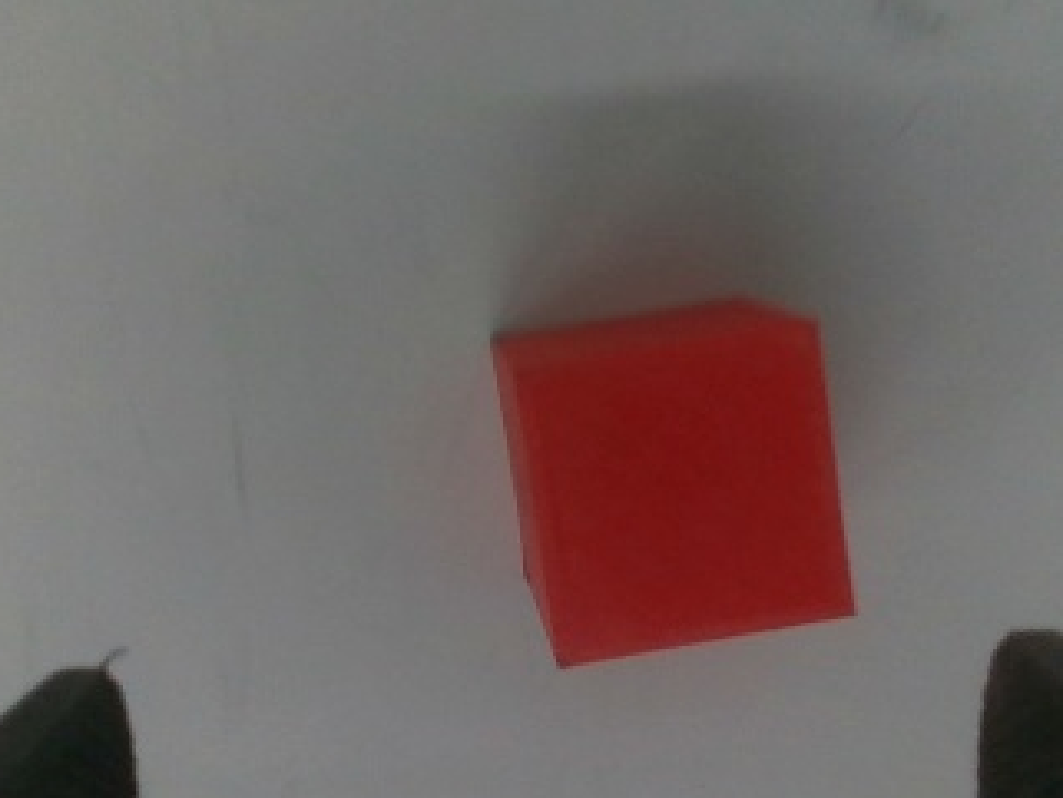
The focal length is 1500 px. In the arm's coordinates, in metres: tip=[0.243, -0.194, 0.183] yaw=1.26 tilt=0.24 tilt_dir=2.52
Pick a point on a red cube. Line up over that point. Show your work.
Red cube: at (670, 478)
Going straight down, the gripper lands at: (488, 412)
Gap right in the image ≈ 0.026 m
Gap up in the image ≈ -0.005 m
Image right, in the arm's axes = (cos(yaw), sin(yaw)) = (cos(1.26), sin(1.26)) = (0.306, 0.952)
Image up, in the arm's axes = (-sin(yaw), cos(yaw)) = (-0.952, 0.306)
Move = gap right × image right + gap up × image up = 0.026 × (0.306, 0.952) + (-0.005) × (-0.952, 0.306) = (0.013, 0.023) m
Goal = tip + move = (0.243, -0.194) + (0.013, 0.023) = (0.256, -0.171) m
Length of the move = √(0.013² + 0.023²) = 0.026 m
Lined up before the move (within 0.02 m)? 0.026 ≥ 0.02, so no
